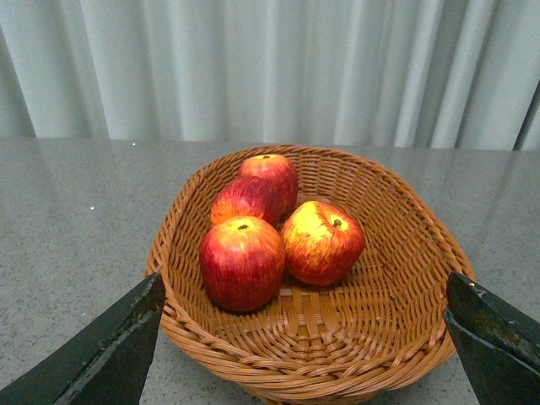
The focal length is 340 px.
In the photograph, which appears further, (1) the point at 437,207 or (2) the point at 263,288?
(1) the point at 437,207

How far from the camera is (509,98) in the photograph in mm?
605

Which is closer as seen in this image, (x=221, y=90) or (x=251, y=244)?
(x=251, y=244)

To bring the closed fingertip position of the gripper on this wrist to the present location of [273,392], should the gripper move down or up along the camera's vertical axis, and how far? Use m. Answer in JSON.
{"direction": "down", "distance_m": 0.064}

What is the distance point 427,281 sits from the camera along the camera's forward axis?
25.5 cm

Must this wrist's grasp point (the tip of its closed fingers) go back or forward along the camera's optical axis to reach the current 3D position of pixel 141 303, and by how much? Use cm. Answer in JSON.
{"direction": "back", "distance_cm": 1.8}

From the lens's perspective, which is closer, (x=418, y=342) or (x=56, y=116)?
(x=418, y=342)

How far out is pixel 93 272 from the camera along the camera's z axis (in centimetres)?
31.8

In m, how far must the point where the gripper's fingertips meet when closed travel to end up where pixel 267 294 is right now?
0.157

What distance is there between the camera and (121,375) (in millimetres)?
75

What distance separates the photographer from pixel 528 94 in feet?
1.945

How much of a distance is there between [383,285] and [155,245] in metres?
0.193

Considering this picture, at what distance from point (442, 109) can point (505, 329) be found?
2.143ft

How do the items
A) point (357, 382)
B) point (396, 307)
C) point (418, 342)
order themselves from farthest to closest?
point (396, 307) → point (418, 342) → point (357, 382)

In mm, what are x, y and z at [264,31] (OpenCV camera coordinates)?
(-9, -297, 566)

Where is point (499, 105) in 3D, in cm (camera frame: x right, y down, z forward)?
(42.4, -18.9, 61.7)

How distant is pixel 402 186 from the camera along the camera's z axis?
0.343m

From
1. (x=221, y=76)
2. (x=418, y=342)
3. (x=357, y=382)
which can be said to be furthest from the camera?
(x=221, y=76)

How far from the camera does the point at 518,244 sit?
37.3 cm

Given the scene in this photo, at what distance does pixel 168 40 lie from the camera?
58.6 centimetres

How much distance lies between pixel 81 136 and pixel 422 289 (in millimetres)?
701

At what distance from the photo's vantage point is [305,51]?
600 millimetres

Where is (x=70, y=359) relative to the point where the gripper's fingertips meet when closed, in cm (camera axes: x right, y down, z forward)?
(-4.8, 0.9, -3.6)

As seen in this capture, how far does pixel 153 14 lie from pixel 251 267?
0.548 meters

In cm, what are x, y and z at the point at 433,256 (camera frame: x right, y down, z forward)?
(12.8, 3.8, 26.3)

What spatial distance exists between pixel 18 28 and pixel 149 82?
21.9cm

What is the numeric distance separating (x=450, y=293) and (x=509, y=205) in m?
0.453
